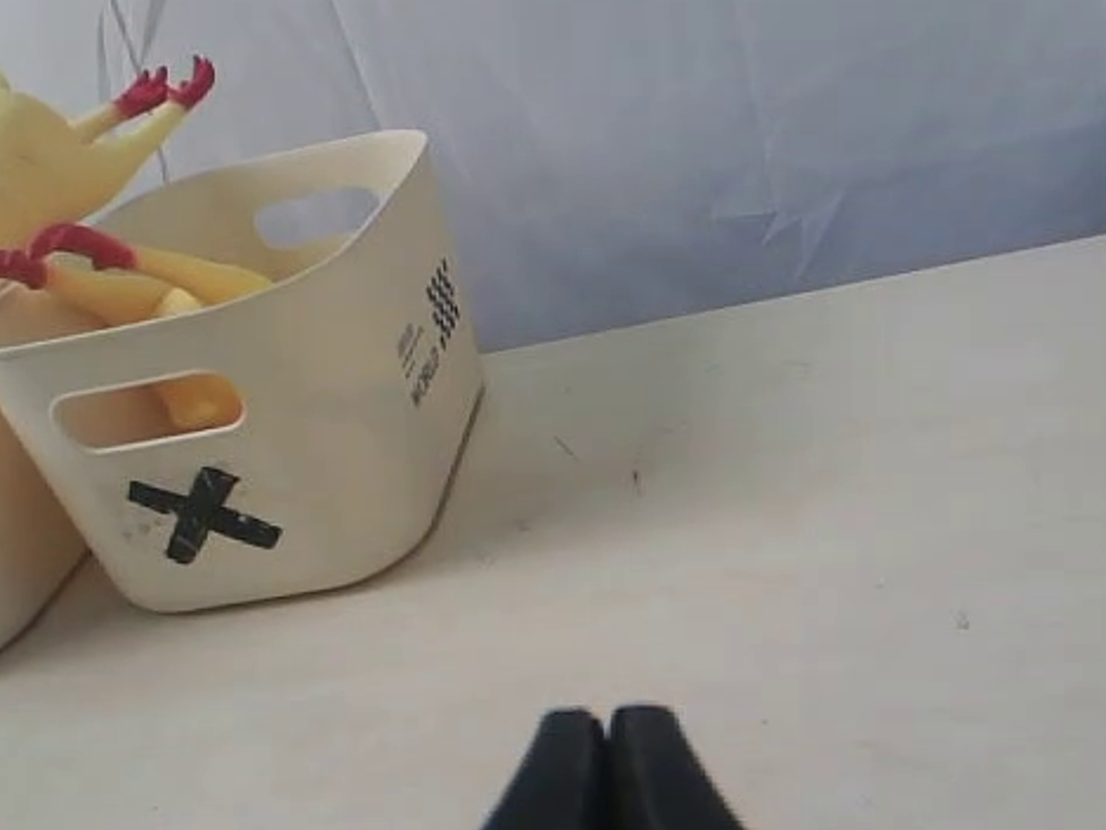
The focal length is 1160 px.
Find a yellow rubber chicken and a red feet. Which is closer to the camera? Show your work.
Yellow rubber chicken: at (135, 284), depth ≈ 54.5 cm
Red feet: at (62, 236), depth ≈ 48.2 cm
Depths: 48.2 < 54.5
Closer to the camera: red feet
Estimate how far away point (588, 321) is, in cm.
85.9
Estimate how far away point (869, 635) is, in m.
0.414
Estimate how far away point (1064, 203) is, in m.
0.764
